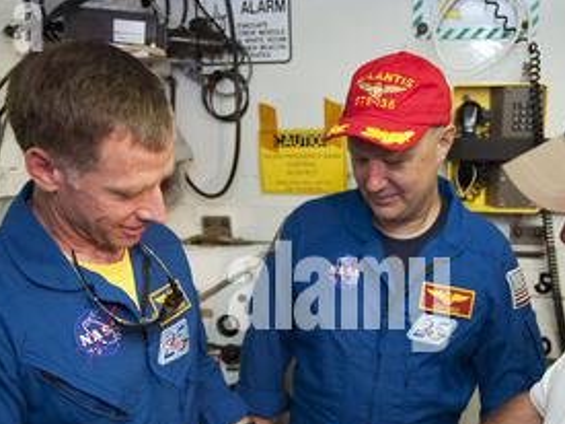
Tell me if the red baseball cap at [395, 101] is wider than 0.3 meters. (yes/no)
no
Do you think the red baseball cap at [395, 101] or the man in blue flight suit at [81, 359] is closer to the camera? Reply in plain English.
The closer one is the man in blue flight suit.
